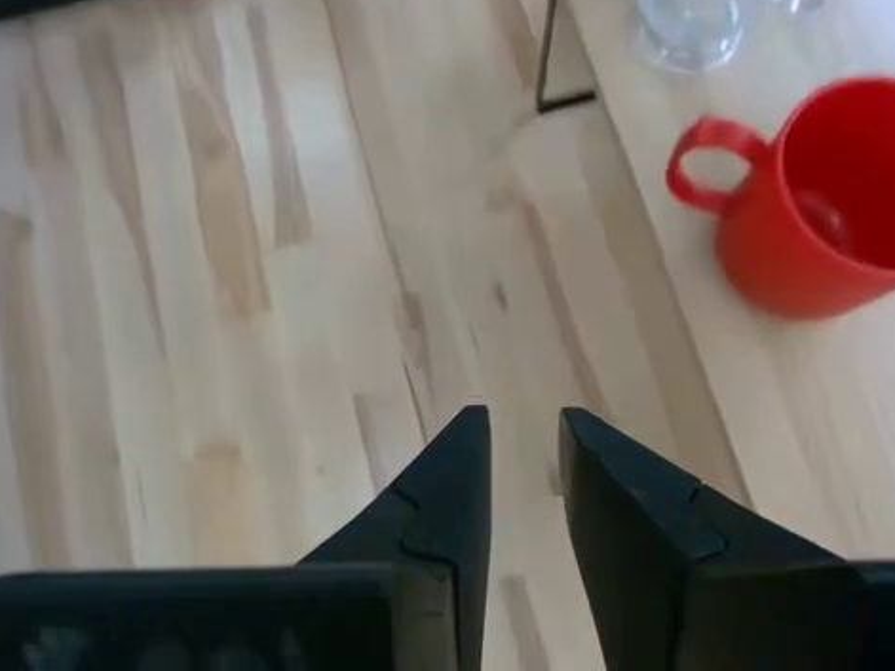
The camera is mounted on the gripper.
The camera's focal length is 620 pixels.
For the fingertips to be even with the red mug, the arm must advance 8.1 inches.
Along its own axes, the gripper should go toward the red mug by 6.8 inches to the right and 0.2 inches up.
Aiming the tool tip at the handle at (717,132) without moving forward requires 3.5 inches to the right and 1.6 inches up.
